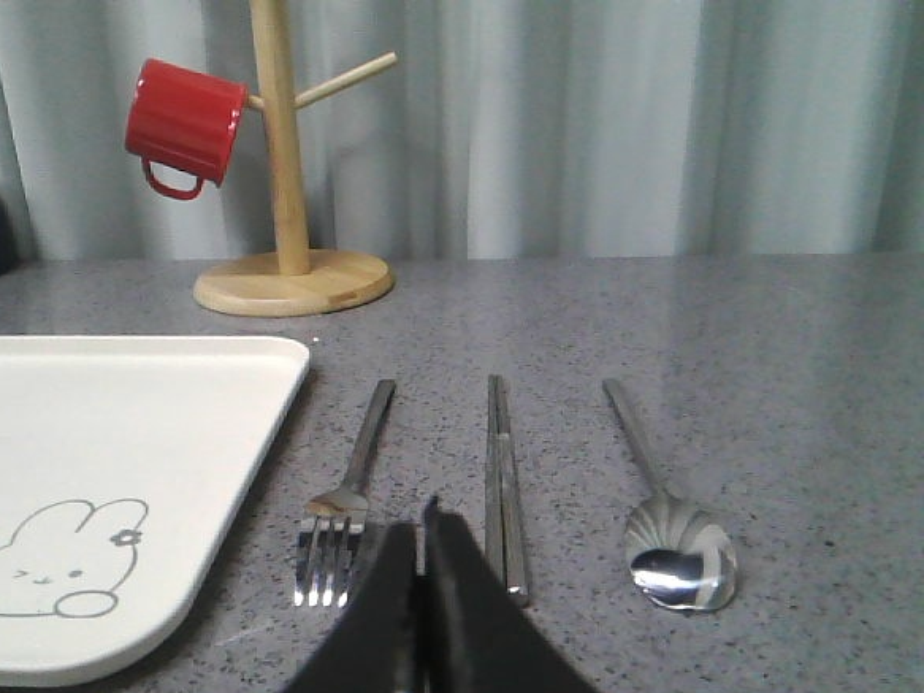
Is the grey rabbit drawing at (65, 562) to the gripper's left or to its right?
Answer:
Left.
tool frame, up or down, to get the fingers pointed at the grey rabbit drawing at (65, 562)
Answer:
Down.
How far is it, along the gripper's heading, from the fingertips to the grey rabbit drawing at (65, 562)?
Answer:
14.2 cm.
